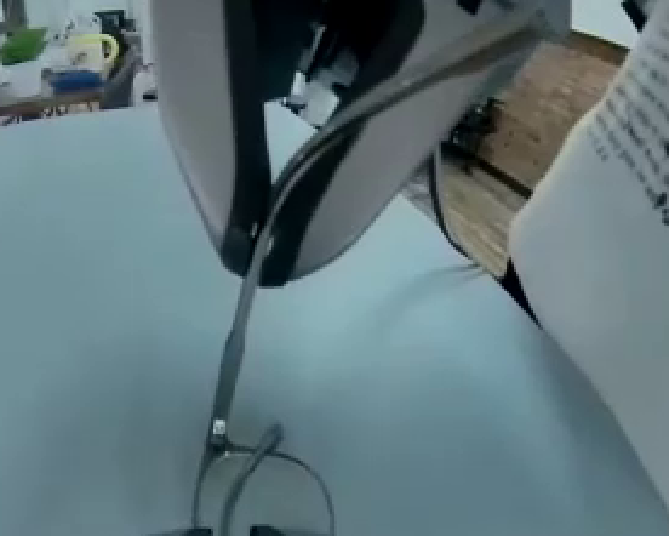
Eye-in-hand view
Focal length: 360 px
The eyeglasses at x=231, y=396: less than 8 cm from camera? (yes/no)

No

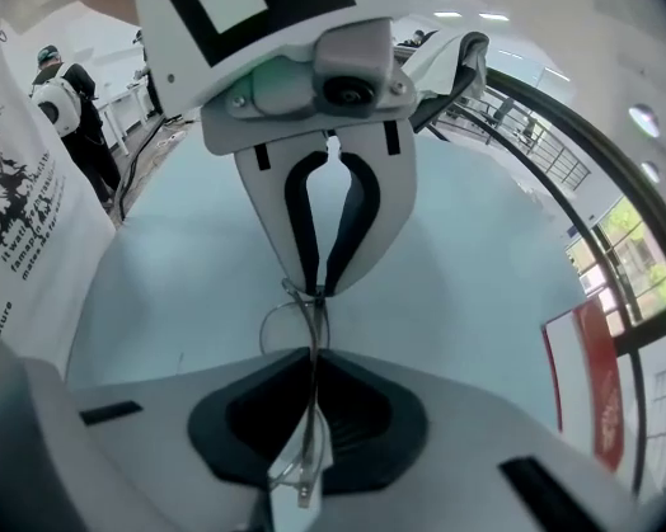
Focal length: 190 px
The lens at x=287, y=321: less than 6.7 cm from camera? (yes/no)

No

